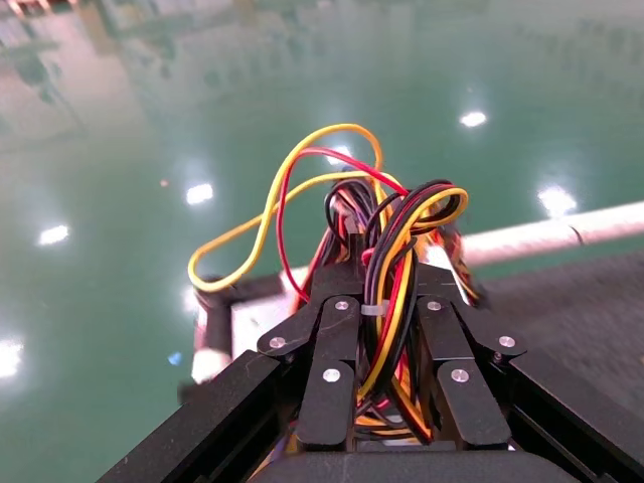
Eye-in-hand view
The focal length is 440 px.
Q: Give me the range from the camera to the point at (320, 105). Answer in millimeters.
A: Roughly 2742 mm
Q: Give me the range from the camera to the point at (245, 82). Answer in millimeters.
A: Roughly 3161 mm
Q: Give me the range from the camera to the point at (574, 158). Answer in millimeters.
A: Roughly 2003 mm
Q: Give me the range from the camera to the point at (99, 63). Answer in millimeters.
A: Roughly 3867 mm
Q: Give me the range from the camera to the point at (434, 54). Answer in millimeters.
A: Roughly 3127 mm
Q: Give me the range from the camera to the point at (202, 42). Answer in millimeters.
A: Roughly 3945 mm
